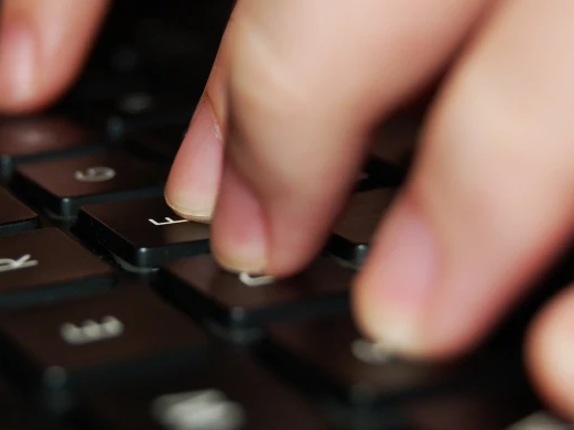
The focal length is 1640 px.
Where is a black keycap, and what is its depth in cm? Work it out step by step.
Pixel: (206, 422)
Edge pixels: (87, 422), (325, 422)
Size in pixels = 325 - 87 = 238 px
Real size ≈ 1.6 cm
Distance = focal length * real size / size in pixels = 1640 * 1.6 / 238 = 11.0 cm
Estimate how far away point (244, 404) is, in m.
0.113
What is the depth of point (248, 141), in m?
0.134
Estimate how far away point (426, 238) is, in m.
0.121
